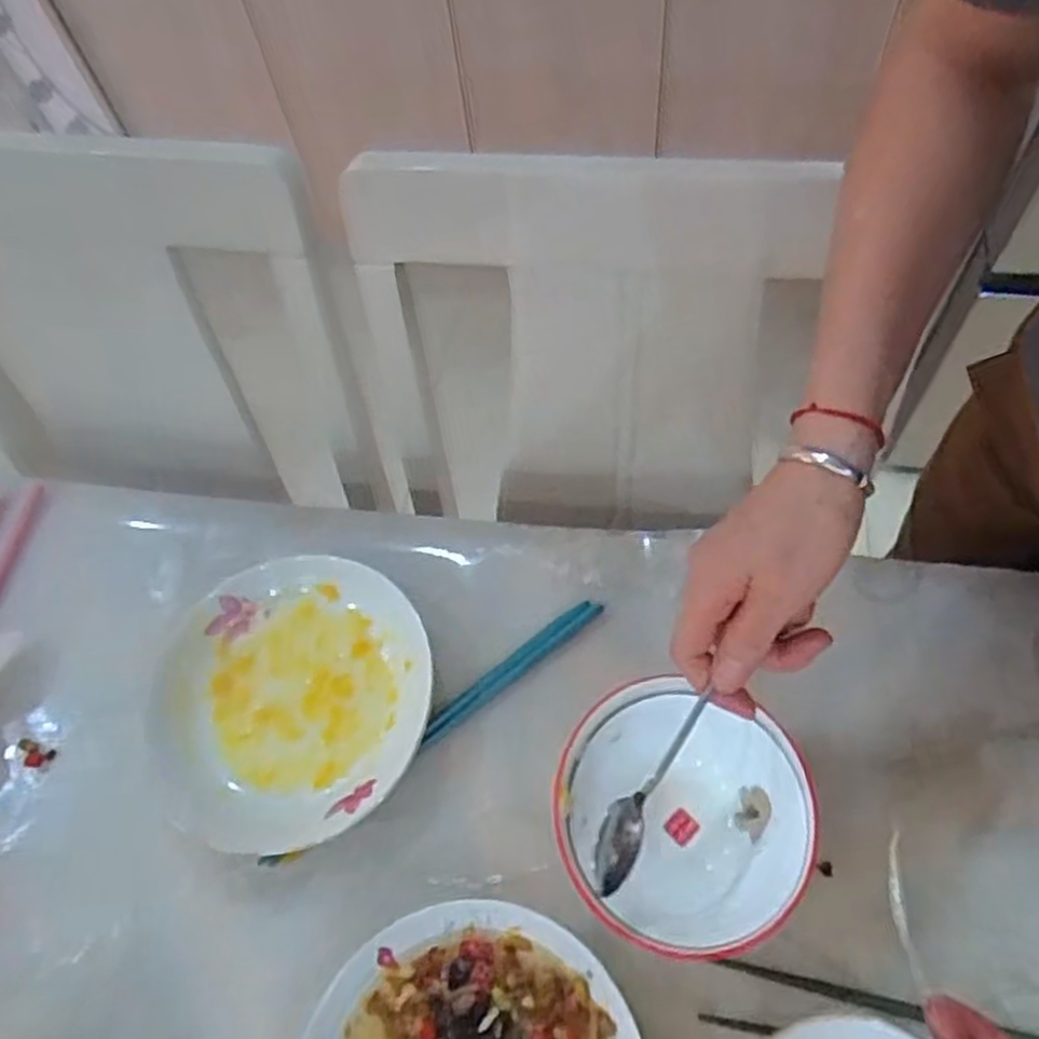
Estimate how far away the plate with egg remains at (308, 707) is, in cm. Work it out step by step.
Edge pixels: (289, 557), (289, 854)
Physical span ~ 18.2 cm
Span in the image = 854 - 557 = 297 px
Focal length ~ 810 px
Depth = focal length * physical span / span in the image = 810 * 18.2 / 297 = 49.6 cm
